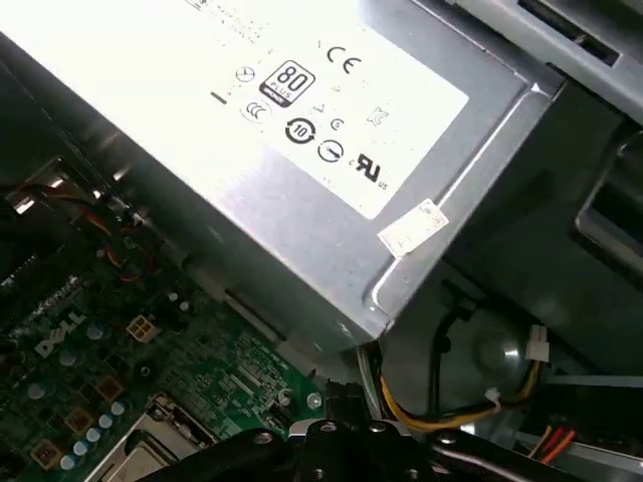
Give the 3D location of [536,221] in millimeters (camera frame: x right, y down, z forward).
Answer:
(89, -10, 164)

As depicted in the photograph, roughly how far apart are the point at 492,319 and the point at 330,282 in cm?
19.1

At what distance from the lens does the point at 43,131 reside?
16.8cm

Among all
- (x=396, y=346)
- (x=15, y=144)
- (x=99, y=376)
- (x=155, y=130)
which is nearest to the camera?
(x=155, y=130)

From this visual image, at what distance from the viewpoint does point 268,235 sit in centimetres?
8.1

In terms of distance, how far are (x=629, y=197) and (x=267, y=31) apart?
0.10 meters

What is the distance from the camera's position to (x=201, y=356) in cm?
20.6

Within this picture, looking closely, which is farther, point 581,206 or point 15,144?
point 15,144

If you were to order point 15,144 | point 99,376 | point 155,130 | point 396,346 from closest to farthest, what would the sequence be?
1. point 155,130
2. point 15,144
3. point 99,376
4. point 396,346

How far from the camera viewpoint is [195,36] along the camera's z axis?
9.3cm

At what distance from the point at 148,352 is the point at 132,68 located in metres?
0.16

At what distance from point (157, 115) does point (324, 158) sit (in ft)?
0.12

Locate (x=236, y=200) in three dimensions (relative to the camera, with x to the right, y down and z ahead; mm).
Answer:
(-18, -10, 82)

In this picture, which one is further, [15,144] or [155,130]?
[15,144]

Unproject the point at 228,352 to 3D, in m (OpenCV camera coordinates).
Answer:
(-0.049, 0.056, 0.208)

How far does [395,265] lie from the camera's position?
0.08 metres

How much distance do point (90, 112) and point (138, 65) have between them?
1.6 cm

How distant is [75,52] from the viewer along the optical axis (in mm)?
89

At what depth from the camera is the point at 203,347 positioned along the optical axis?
0.21 m

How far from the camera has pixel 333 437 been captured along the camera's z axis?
105 mm

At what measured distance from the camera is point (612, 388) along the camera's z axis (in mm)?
176

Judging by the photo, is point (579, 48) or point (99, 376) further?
point (99, 376)

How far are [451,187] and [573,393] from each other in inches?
6.53
